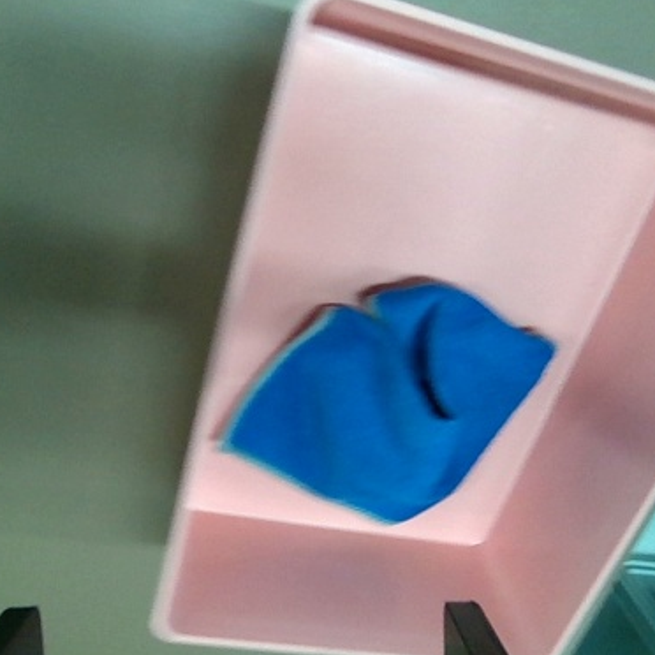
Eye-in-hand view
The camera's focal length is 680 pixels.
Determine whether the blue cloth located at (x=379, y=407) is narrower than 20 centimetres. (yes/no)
yes
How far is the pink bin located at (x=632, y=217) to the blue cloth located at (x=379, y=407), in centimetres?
about 18.1 centimetres
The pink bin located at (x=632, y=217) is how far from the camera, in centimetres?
about 38.6 centimetres
